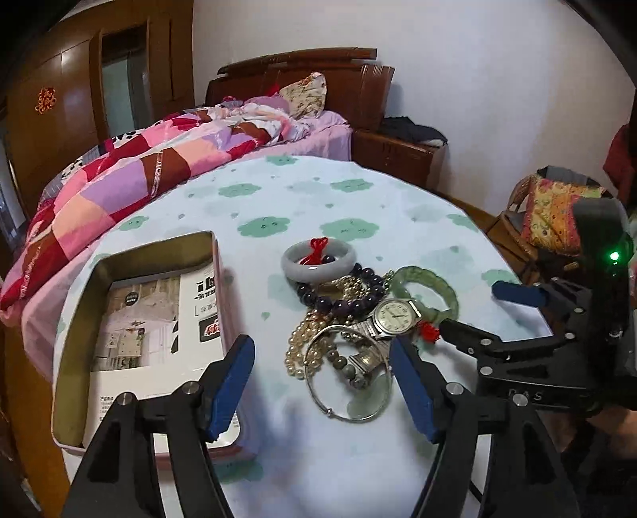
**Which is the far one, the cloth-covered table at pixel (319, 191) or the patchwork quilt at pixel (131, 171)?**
The patchwork quilt.

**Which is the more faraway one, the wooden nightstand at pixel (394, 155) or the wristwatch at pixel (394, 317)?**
The wooden nightstand.

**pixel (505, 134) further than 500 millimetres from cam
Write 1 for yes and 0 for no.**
1

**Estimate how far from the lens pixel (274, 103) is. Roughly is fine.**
1250 millimetres.

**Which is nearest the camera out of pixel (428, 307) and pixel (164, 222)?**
Pixel (428, 307).

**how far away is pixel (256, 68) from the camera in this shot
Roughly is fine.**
1573 millimetres.

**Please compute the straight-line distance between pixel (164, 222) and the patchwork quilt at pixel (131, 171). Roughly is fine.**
589 millimetres.

